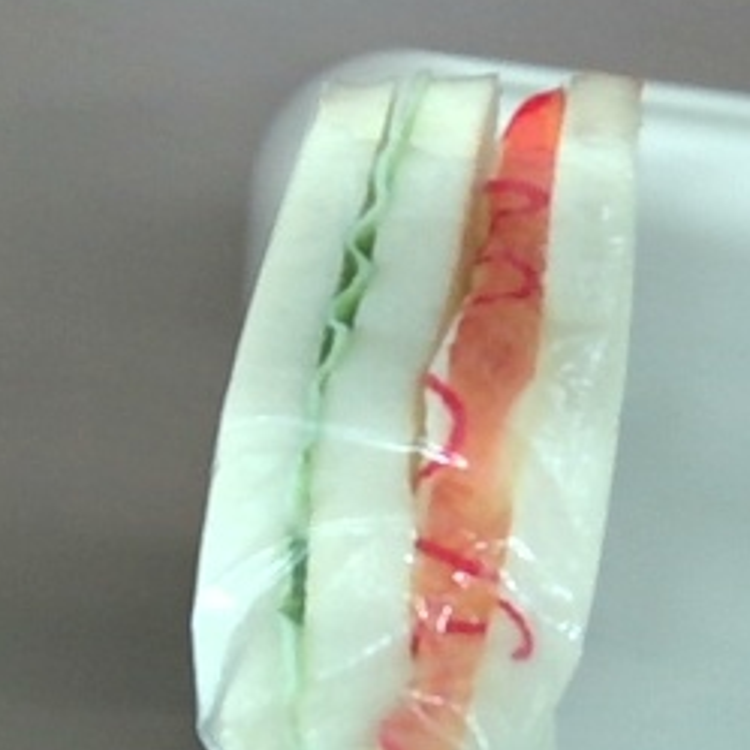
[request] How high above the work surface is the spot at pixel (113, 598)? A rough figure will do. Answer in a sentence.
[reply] It's 0 cm up.
